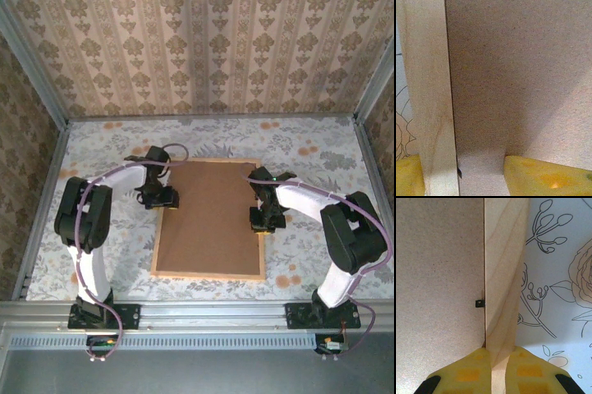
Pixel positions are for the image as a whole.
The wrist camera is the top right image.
* **the light wood moulding near <427, 100> L-R distance from jaws (cm):** 1.9 to the left
* **the light wood moulding near <427, 100> vertical displacement from fingertip boresight, wrist camera (cm):** 3.9 up
